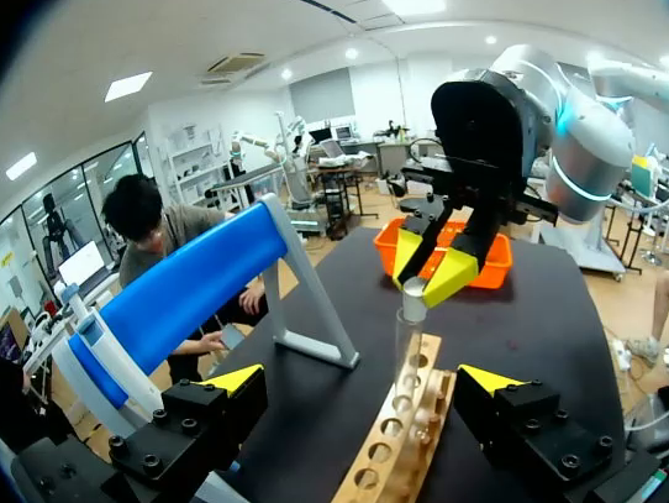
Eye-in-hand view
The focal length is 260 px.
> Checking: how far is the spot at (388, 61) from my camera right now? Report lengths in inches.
167.1 inches.
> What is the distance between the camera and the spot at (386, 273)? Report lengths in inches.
23.4 inches.
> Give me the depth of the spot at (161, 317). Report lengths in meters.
0.188 meters.
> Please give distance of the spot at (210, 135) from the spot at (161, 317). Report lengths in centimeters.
513.3 centimeters.
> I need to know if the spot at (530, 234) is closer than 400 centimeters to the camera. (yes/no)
Yes.
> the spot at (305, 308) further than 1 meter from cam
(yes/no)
No.
